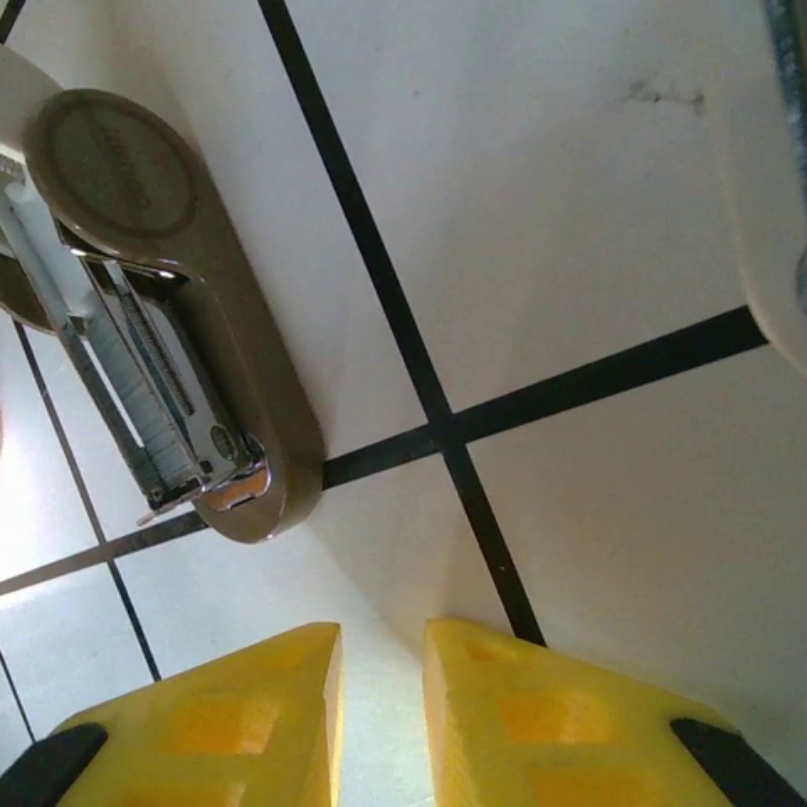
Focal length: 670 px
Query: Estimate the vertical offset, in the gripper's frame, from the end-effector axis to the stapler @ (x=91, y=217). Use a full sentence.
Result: To bring the jaws onto the stapler @ (x=91, y=217) vertically in the wrist view, the gripper should travel 2.2 inches up.
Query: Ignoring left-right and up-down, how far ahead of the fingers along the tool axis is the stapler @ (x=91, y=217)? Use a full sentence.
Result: Ignoring sideways offset, the stapler @ (x=91, y=217) is ahead of the fingertips along the tool axis by 0.7 inches.
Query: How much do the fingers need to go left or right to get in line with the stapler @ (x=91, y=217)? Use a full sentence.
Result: The off-center distance of the stapler @ (x=91, y=217) from the gripper centerline is 1.5 inches to the left.
